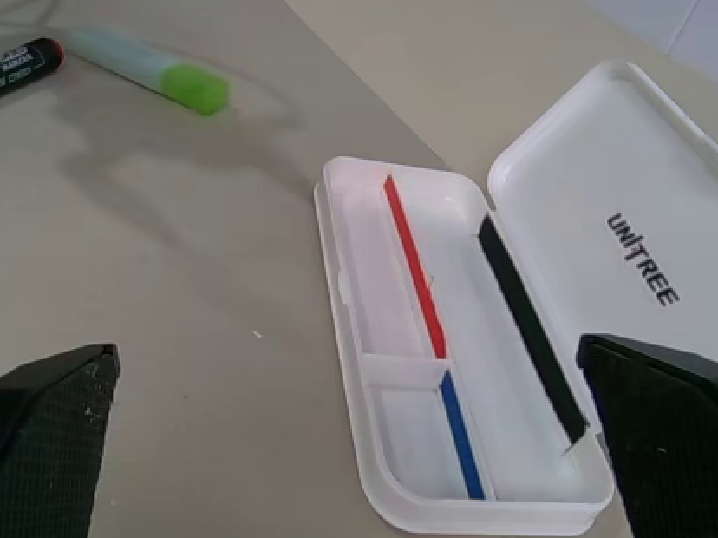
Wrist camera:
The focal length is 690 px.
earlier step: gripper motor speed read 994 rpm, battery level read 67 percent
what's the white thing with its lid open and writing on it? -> an open plastic case
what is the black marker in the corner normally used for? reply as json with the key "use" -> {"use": "writing or drawing"}
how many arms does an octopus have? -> an octopus has eight arms.
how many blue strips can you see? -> there is one blue strip.
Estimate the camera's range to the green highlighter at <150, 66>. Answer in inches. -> 14.6
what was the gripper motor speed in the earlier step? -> the gripper motor speed was 994 rpm.
